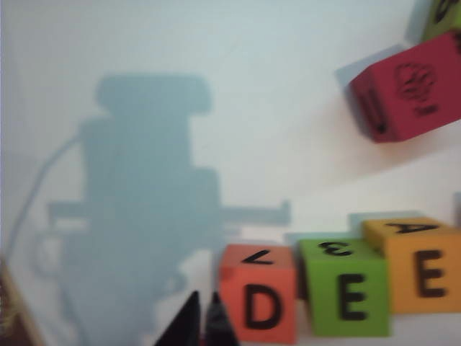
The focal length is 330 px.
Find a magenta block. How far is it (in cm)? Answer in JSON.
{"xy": [407, 89], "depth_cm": 19.6}
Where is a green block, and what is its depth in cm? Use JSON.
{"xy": [346, 295], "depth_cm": 21.0}
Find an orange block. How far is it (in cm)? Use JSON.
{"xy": [261, 303], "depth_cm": 21.4}
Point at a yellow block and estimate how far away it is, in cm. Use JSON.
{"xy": [421, 267], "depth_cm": 20.4}
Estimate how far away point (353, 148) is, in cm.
25.0
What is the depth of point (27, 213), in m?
0.28
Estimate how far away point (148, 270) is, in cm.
27.6
